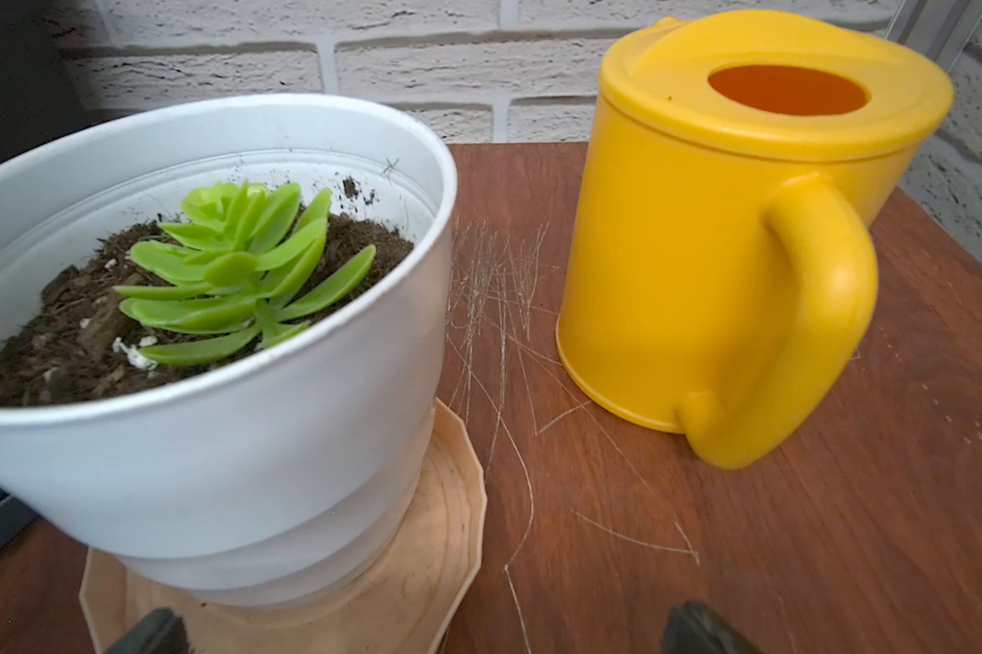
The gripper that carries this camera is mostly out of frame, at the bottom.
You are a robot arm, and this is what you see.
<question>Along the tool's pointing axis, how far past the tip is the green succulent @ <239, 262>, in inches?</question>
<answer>1.9in</answer>
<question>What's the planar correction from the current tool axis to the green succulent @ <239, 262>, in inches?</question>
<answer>Left: 1.8in and up: 2.1in</answer>
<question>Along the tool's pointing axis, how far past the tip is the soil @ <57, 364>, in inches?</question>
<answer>1.6in</answer>
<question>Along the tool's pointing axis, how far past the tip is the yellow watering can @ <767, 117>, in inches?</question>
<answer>3.2in</answer>
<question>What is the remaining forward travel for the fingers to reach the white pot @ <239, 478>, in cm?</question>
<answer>0.6cm</answer>
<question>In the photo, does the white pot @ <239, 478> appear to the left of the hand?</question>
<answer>Yes</answer>
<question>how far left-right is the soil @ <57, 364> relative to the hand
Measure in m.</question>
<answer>Left: 0.088m</answer>
